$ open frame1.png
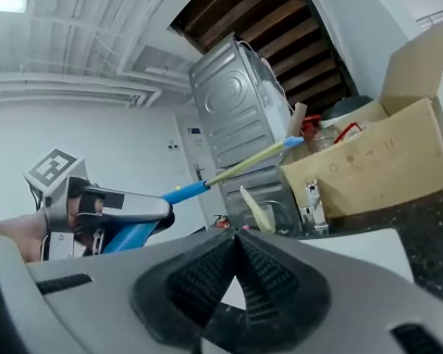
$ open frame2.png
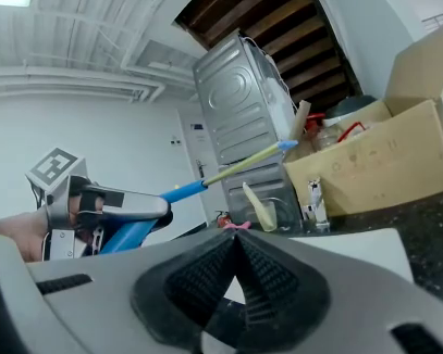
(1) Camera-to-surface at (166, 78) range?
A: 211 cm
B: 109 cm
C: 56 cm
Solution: A
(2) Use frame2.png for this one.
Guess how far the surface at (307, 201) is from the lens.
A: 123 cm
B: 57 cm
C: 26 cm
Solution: B
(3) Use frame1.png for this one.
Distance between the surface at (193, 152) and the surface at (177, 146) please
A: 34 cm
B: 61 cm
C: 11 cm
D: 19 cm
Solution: A
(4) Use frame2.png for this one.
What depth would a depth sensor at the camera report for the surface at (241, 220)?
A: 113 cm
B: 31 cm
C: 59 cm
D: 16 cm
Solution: A
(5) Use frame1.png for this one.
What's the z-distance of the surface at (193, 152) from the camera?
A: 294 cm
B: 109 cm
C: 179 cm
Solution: A
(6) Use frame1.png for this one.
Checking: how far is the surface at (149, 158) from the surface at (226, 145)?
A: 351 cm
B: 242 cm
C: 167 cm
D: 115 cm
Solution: C
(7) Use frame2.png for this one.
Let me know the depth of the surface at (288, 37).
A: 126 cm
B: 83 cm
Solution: A
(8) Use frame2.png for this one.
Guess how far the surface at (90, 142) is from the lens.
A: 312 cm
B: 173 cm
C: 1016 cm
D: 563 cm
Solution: B
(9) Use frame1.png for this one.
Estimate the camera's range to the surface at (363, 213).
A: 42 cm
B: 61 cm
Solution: A
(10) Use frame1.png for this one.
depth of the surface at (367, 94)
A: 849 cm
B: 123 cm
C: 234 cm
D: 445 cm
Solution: B
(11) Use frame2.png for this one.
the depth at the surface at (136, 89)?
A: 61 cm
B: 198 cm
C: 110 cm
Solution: B
